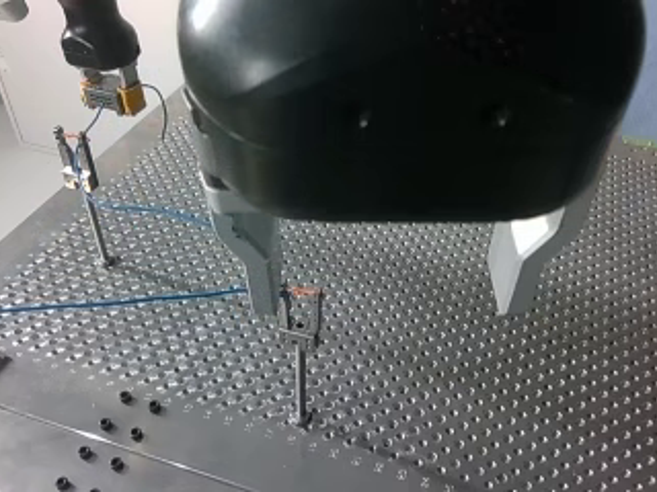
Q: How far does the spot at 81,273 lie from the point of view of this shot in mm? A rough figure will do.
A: Roughly 698 mm.
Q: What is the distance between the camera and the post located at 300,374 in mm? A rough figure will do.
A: Roughly 517 mm.
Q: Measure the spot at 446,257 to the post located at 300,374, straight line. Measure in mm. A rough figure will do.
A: Roughly 288 mm.
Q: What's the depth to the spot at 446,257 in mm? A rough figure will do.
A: Roughly 735 mm.
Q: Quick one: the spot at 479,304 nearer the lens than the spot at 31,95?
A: Yes.
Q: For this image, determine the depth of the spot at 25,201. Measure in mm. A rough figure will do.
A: Roughly 1913 mm.
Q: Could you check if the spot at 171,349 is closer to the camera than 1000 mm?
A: Yes.
